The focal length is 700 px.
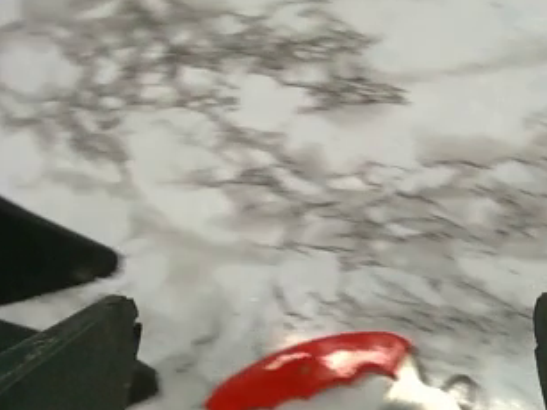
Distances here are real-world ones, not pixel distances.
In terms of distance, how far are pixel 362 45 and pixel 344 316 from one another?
0.595 ft

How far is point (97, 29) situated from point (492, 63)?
13.31 inches

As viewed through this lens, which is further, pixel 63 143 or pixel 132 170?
pixel 63 143

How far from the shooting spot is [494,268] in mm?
343

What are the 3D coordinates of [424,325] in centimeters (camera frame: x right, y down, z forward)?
(7.7, 6.1, 34.7)

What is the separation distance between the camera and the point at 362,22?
0.459 metres

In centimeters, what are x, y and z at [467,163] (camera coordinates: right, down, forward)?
(10.7, -2.3, 37.6)

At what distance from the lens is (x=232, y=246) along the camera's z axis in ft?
1.403

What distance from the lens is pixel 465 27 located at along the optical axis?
0.417 m

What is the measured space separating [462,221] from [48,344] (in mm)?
279

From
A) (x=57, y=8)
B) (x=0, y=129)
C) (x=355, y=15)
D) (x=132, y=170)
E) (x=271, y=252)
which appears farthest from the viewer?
(x=57, y=8)

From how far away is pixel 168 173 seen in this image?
480 millimetres

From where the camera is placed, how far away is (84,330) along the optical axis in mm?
129

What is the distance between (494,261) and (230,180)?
0.180 m

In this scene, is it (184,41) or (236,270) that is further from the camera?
(184,41)

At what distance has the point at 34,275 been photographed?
32.1 centimetres

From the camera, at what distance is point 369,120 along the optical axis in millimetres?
421

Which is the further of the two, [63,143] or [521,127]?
[63,143]

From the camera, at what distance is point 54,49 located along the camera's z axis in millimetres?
609

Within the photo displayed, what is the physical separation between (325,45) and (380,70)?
0.164 ft

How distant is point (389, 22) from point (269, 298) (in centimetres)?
19.3

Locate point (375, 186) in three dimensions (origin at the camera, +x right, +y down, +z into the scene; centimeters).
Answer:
(5.8, -1.1, 39.8)

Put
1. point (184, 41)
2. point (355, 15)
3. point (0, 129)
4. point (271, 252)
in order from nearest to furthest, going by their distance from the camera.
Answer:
point (271, 252) < point (355, 15) < point (184, 41) < point (0, 129)
